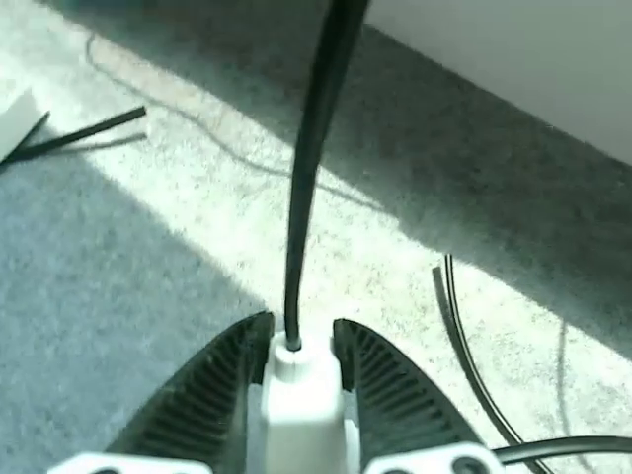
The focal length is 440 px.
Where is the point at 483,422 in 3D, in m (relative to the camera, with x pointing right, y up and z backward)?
(0.069, -0.082, -0.199)

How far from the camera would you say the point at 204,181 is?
23.8 centimetres

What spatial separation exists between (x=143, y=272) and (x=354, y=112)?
0.147m

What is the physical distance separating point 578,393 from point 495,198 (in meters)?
0.104

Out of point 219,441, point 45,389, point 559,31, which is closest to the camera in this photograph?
point 219,441

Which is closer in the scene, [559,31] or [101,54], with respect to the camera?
[559,31]

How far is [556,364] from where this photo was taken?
0.694ft

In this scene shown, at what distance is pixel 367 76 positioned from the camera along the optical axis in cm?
27.5

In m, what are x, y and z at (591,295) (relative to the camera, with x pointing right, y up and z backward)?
(0.134, -0.029, -0.227)

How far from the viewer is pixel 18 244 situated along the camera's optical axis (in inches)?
8.56

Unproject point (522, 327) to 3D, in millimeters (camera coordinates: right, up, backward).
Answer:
(95, -44, -218)

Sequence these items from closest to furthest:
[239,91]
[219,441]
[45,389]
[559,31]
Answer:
[219,441] < [45,389] < [559,31] < [239,91]

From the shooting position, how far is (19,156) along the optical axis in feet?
0.780

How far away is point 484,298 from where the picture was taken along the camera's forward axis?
0.730 ft

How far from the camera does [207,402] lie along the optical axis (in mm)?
91

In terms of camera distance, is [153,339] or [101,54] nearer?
[153,339]

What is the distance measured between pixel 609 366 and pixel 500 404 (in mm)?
59

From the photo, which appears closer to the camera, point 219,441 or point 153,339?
point 219,441

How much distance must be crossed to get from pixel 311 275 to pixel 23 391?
0.136m

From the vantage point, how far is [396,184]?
9.69 inches

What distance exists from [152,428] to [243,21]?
268mm

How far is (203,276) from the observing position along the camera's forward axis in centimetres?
21.7
